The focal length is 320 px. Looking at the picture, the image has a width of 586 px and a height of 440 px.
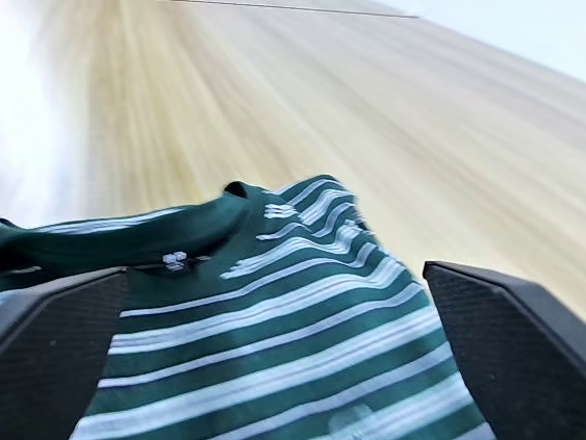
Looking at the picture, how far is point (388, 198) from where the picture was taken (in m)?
0.250

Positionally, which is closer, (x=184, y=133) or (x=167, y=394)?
(x=167, y=394)

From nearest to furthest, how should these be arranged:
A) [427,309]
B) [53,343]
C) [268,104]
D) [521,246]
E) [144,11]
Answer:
[53,343] < [427,309] < [521,246] < [268,104] < [144,11]

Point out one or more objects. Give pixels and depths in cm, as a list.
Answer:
- striped T-shirt (270, 331): 14.6 cm
- small white tag (173, 260): 16.5 cm

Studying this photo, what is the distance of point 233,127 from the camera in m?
0.308

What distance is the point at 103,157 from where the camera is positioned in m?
0.241

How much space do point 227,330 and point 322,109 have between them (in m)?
0.280

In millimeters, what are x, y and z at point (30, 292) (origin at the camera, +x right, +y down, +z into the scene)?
(-53, 15, 63)

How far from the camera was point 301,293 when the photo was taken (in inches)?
6.32

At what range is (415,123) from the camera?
0.348m

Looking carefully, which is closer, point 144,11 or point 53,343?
point 53,343

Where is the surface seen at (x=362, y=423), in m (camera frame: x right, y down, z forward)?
(0.028, 0.082, 0.123)

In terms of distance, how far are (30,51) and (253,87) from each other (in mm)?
260

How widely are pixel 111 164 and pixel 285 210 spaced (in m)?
0.137

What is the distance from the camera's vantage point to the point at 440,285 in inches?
3.56

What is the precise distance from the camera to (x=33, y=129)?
0.839ft

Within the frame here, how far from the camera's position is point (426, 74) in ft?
1.517

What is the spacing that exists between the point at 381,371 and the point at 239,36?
0.520m
